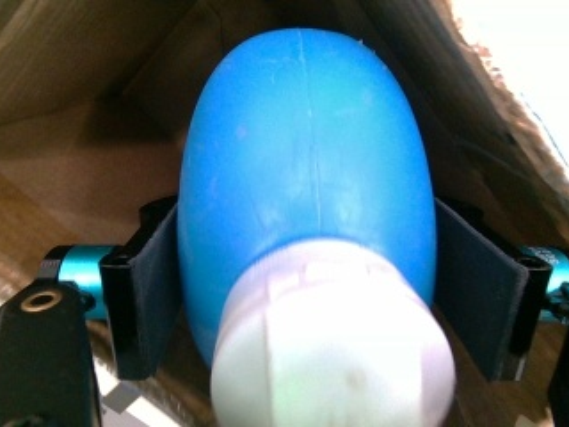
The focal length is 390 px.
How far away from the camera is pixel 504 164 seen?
3.43 inches

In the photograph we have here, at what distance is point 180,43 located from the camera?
209 mm

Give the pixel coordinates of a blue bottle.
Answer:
(308, 168)

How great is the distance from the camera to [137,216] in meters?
0.13

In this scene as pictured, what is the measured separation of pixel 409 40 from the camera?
8.6 cm

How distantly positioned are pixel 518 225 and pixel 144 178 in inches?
5.23

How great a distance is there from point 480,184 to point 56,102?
0.14 meters

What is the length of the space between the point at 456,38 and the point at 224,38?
171 mm

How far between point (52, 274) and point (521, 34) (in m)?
0.26

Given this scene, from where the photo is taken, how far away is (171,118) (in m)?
0.22

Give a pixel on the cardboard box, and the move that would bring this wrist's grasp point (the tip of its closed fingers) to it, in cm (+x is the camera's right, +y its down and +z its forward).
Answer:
[27, 107], offset (-8.2, -3.9, -0.3)

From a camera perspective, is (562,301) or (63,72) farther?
(63,72)

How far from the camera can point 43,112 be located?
4.95 inches

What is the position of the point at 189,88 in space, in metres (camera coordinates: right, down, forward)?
(-0.054, -0.071, 0.218)

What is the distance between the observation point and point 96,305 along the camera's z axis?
0.235ft

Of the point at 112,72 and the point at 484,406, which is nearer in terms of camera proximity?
the point at 484,406

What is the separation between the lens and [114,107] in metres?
0.19

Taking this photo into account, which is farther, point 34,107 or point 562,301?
point 34,107

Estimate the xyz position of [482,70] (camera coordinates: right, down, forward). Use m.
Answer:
(0.034, -0.025, 0.067)
